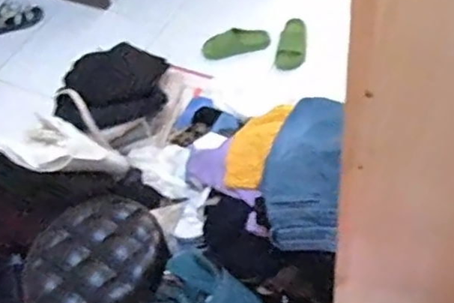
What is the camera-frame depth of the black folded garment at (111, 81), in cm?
175.9
